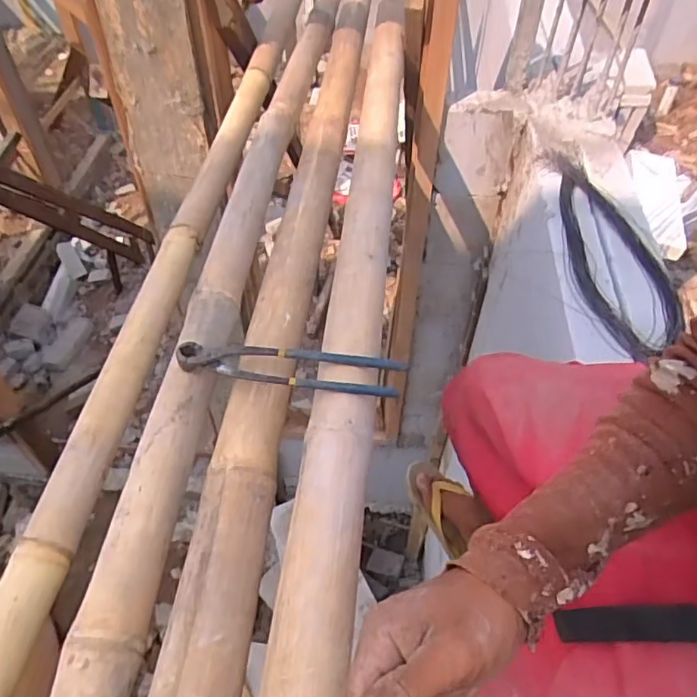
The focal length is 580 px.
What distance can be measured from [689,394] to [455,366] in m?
1.40

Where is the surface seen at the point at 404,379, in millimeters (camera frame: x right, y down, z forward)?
(161, 91, 1677)

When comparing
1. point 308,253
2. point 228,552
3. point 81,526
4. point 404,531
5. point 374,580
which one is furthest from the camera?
point 404,531

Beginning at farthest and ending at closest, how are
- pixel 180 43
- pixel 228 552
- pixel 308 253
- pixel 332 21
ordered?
pixel 332 21 > pixel 180 43 > pixel 308 253 > pixel 228 552

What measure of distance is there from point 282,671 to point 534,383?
38.1 cm

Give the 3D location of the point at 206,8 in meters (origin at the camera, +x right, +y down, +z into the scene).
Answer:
(-0.248, -0.592, 1.010)

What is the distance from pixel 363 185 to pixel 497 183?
602mm

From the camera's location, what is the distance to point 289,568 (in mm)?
455

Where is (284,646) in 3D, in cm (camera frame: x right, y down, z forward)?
(-4.5, 21.2, 41.3)

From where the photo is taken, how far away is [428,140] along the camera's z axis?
1190 mm

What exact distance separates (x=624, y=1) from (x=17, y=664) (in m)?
1.23

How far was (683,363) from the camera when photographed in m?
0.37

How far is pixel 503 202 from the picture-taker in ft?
4.05

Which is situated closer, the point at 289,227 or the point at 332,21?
the point at 289,227

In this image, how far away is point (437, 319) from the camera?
1.59m

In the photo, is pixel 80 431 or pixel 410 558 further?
pixel 410 558

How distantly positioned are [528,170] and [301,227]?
52.3 centimetres

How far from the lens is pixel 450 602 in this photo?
0.29 m

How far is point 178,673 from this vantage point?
0.41 meters

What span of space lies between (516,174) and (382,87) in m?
0.33

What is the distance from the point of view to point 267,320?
638 mm

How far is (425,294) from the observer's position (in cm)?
151.2

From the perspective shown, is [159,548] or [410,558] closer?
[159,548]
